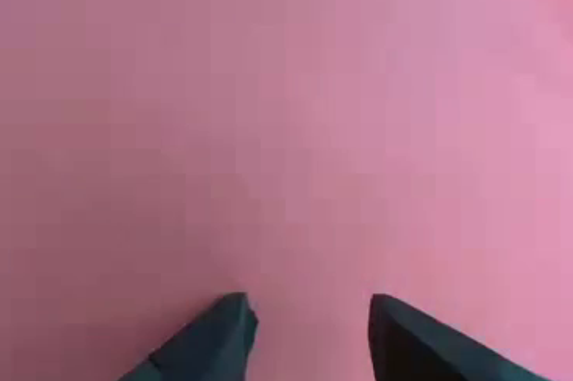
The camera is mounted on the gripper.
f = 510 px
Sideways distance, fingertips to the red-pink sheet at [92, 136], in cm? Round it. Format: JSON Use signs: + is right.
Answer: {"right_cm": -4}
To aim straight at the red-pink sheet at [92, 136], how far up or down in the end effector's frame should the gripper travel, in cm? Round it. Format: JSON Count up as positive.
Answer: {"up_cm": 4}
What depth does the camera see the red-pink sheet at [92, 136] at, in cm? Round it. Format: JSON
Answer: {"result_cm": 9}
